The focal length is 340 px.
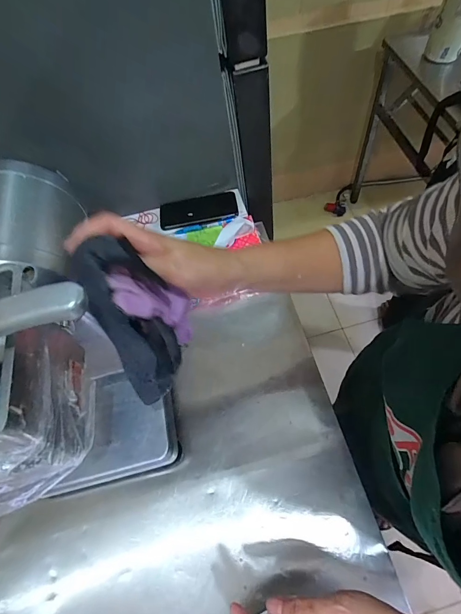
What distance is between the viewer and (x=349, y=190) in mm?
1659

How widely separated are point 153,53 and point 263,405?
0.606 m

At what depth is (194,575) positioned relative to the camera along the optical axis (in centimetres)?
51.0

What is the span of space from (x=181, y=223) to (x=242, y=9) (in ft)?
1.187

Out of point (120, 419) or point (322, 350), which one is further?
point (322, 350)

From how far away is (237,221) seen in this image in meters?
0.636

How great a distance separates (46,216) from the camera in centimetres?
46.0

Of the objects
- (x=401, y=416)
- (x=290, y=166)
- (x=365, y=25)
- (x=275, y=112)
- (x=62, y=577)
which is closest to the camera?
(x=401, y=416)

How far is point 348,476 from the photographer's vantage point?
0.545 meters

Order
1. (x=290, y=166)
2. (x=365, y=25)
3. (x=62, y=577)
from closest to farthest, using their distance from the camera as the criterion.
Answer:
(x=62, y=577), (x=365, y=25), (x=290, y=166)

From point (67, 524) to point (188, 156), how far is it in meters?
0.700

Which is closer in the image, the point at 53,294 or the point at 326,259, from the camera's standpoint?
the point at 53,294

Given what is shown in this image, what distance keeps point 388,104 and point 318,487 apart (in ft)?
4.261

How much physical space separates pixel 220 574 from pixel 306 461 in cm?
20.0

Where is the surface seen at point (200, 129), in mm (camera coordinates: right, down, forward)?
(-59, -351, 655)

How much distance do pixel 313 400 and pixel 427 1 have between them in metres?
1.359

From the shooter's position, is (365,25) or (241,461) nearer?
(241,461)

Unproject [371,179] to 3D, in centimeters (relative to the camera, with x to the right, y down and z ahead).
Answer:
(73.1, -66.3, 171.4)

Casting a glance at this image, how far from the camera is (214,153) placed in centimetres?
70.8

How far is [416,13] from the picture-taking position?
3.620 feet

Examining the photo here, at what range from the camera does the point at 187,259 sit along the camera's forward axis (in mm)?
314

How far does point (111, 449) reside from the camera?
546 millimetres

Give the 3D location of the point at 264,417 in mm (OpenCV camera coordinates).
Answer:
(58, 189, 593)
